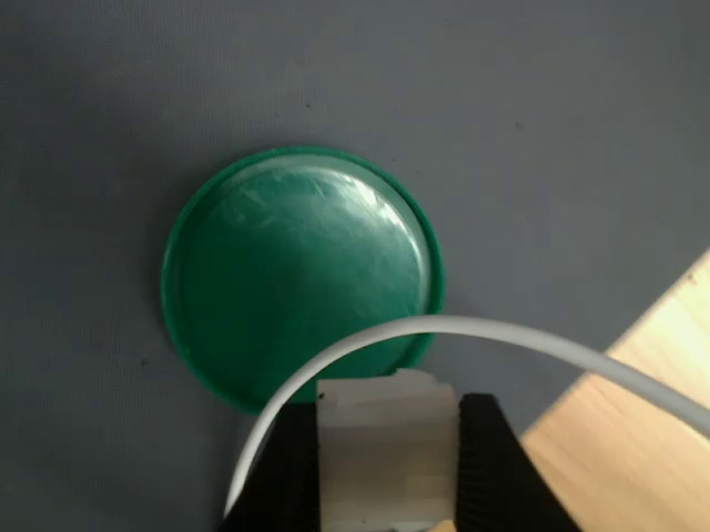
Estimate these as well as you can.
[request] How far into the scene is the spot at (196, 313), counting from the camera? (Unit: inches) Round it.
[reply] roughly 7 inches
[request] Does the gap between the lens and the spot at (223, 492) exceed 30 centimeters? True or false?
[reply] false
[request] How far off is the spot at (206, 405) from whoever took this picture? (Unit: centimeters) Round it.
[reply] roughly 16 centimeters
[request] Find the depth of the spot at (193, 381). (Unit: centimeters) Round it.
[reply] roughly 17 centimeters
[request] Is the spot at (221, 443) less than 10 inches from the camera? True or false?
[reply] true
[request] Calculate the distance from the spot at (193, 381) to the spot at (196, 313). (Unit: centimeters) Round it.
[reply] roughly 5 centimeters
